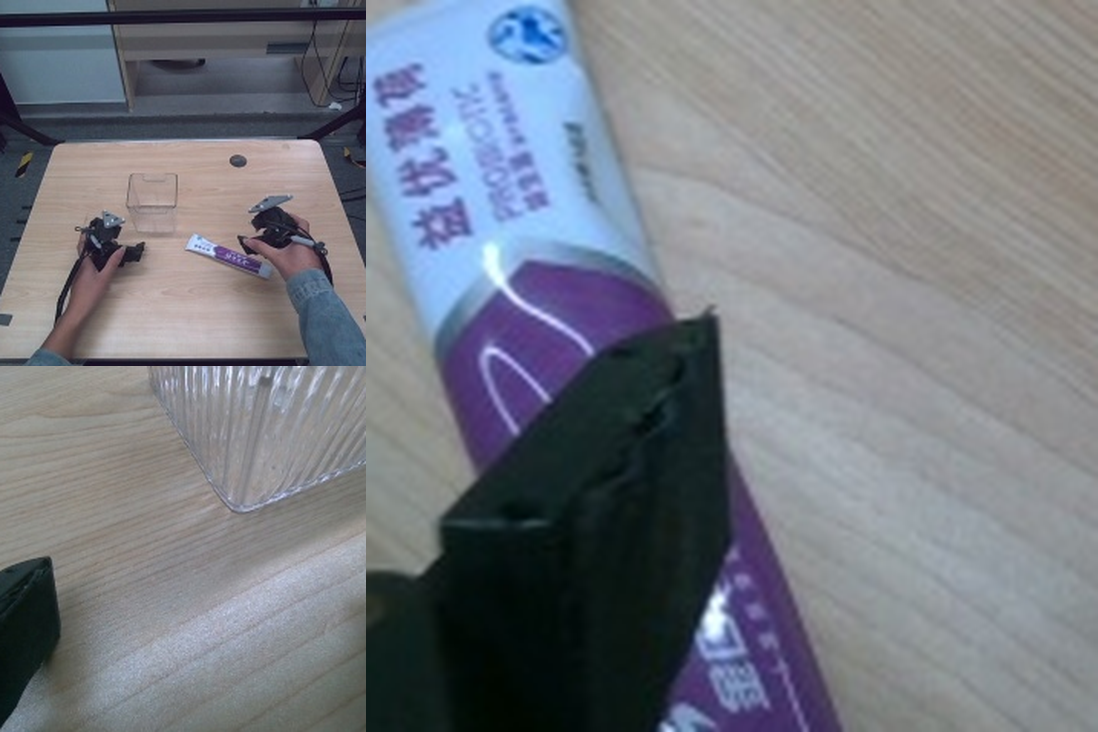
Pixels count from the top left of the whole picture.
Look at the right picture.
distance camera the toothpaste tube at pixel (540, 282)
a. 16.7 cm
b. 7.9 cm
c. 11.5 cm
a. 16.7 cm
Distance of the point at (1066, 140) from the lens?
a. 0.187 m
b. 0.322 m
a. 0.187 m
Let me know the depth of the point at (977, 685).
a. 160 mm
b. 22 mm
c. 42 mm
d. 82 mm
a. 160 mm
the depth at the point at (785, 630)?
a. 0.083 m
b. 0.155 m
b. 0.155 m
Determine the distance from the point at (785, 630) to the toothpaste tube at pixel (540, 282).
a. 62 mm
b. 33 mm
a. 62 mm
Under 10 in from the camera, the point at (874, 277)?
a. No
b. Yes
b. Yes
